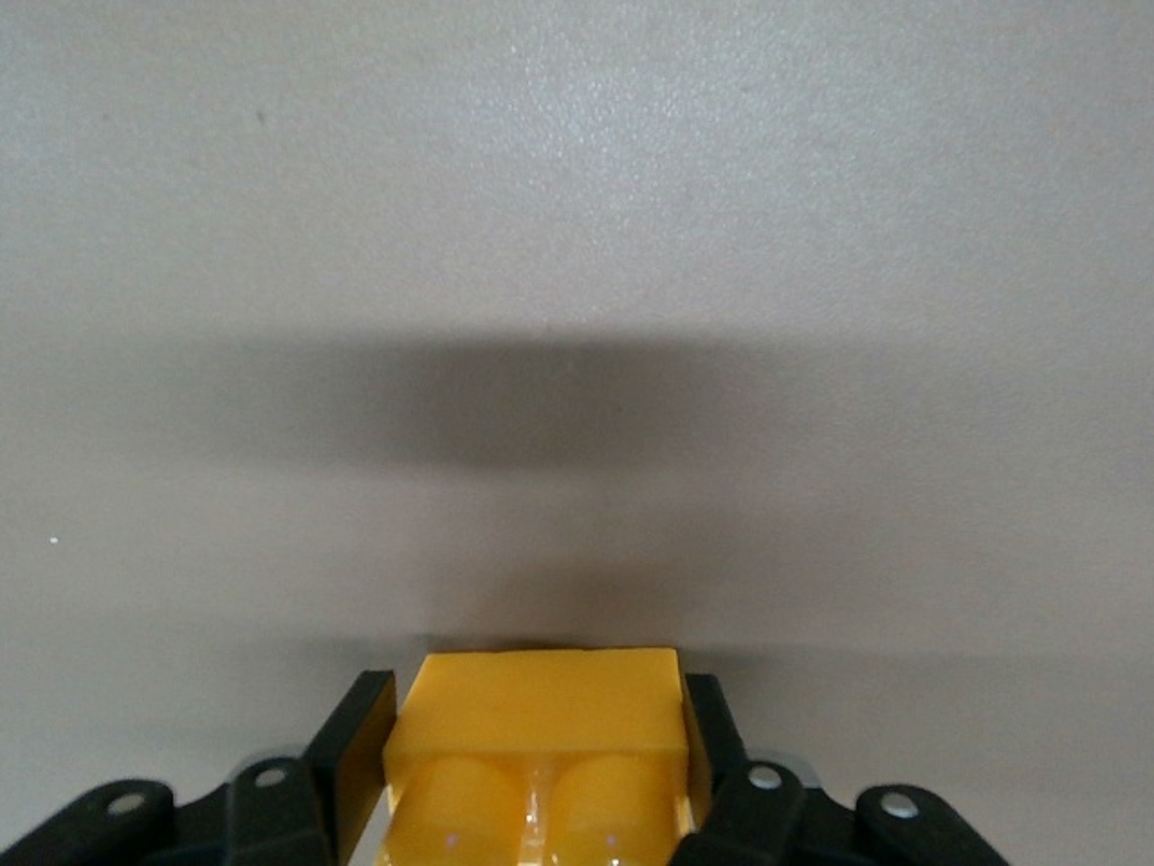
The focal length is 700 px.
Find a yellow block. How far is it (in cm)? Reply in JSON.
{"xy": [547, 756], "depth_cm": 13.5}
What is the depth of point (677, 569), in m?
0.17
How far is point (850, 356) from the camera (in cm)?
15.2
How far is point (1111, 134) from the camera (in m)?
0.14
